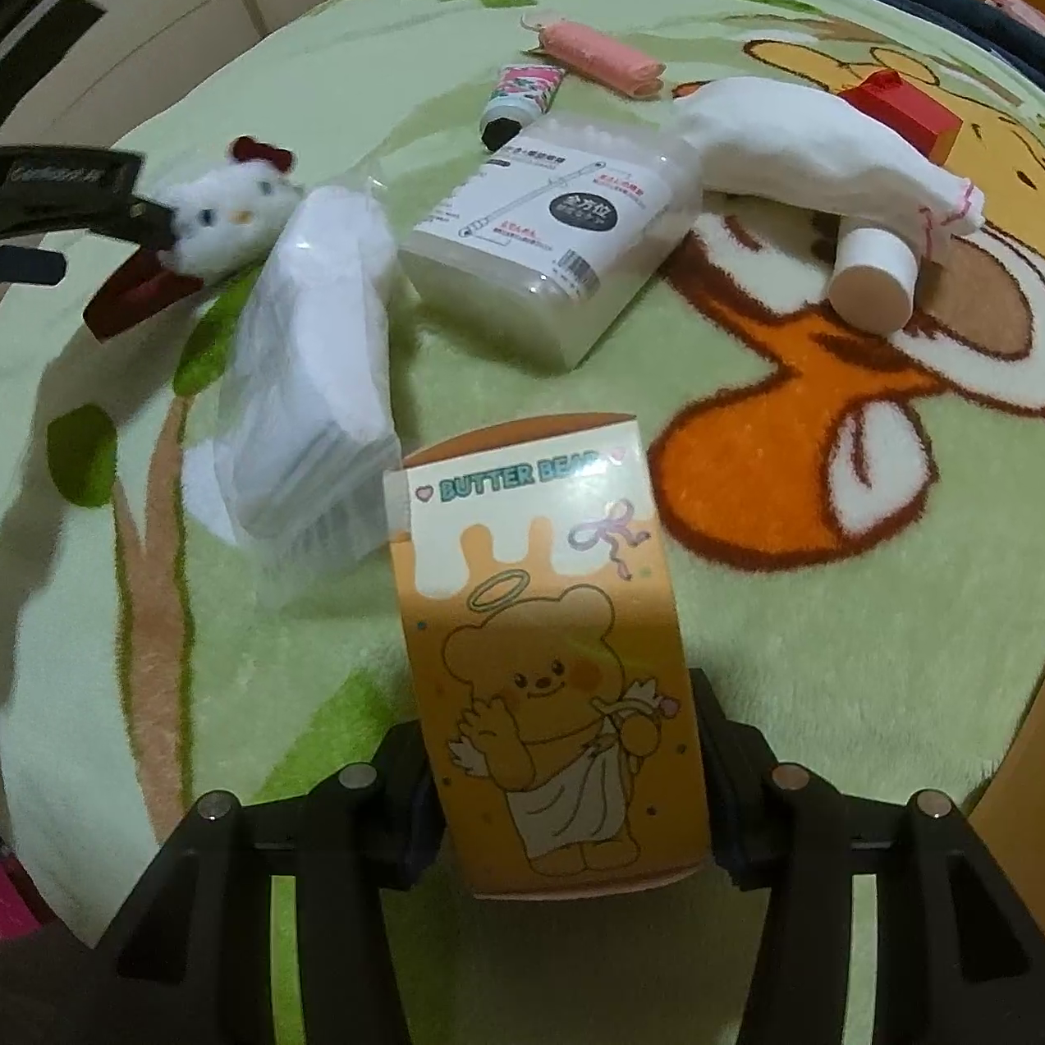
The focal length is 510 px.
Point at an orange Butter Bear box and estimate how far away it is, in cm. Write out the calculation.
Pixel: (547, 650)
Endpoints: (412, 685), (680, 638)
Apparent size = √((680 − 412)² + (685 − 638)²) = 272 px
Physical size ≈ 4.4 cm
Depth = focal length × physical size ÷ apparent size = 510 × 4.4 ÷ 272 = 8.2 cm
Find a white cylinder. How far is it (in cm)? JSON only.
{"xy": [872, 277], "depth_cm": 12.2}
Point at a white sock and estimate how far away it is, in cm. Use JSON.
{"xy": [818, 158], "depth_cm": 11.3}
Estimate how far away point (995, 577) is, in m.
0.114
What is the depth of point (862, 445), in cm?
12.6
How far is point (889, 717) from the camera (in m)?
0.108
